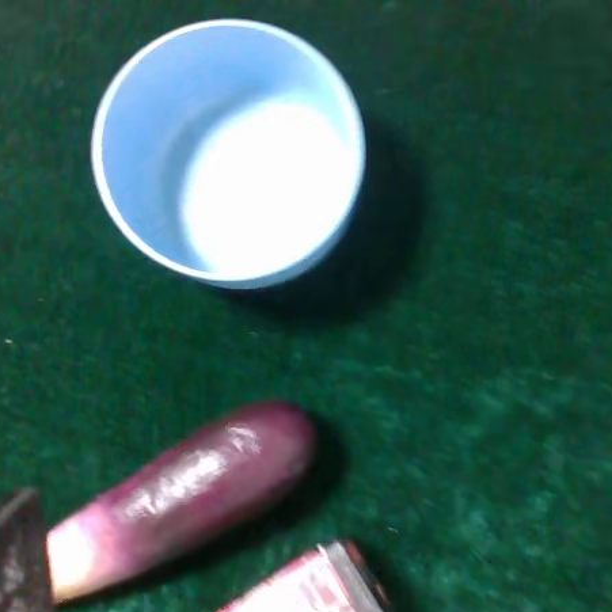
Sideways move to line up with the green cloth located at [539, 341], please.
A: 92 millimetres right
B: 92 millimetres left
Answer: A
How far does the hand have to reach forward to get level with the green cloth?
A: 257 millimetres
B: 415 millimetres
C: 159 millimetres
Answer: A
